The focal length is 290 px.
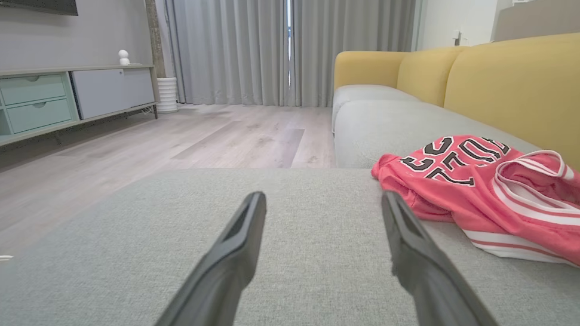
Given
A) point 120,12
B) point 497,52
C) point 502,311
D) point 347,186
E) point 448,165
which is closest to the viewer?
point 502,311

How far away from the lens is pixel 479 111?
1.214 metres

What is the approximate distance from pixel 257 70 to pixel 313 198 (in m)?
3.730

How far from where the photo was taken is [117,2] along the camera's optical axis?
2964 mm

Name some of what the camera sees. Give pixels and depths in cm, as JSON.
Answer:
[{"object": "TV cabinet", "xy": [41, 104], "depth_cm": 184.8}, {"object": "garment", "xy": [494, 200], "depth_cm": 26.5}]

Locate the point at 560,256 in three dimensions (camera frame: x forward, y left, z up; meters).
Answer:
(0.219, -0.234, -0.081)

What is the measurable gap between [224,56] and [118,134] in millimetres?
1893

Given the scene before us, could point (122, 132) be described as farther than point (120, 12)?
No

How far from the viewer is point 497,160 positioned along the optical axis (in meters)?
0.325

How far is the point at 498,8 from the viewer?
5.319ft

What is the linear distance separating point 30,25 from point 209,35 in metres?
1.990

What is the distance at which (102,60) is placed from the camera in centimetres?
279.8

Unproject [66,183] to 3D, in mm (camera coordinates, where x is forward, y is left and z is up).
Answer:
(1501, 1080, -102)

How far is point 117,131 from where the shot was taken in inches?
100.16

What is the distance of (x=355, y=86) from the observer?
8.412 feet

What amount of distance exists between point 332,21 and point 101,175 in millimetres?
3078

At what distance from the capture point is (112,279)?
0.270 meters

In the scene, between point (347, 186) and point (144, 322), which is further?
point (347, 186)
